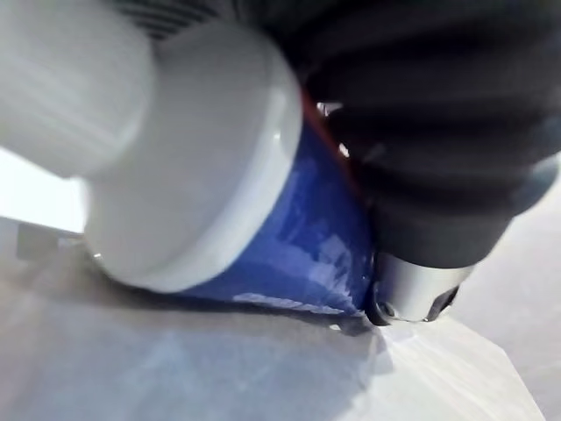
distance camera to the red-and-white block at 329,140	Not in this picture.
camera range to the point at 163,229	63 mm.
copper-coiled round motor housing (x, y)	No copper-coiled round motor housing visible.
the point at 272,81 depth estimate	46 mm.
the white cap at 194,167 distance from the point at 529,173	79 mm.
